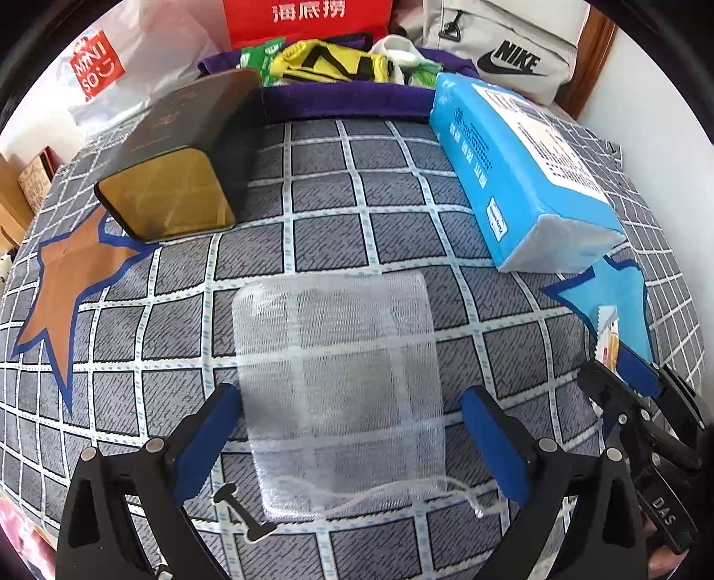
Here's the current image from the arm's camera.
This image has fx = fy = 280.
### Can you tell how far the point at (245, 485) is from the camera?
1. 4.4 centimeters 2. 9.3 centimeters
2

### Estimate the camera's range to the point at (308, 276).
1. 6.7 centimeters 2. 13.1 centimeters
2

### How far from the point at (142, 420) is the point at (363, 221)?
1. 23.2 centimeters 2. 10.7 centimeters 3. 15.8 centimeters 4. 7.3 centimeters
3

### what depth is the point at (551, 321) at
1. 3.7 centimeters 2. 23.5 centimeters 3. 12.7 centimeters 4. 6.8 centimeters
3

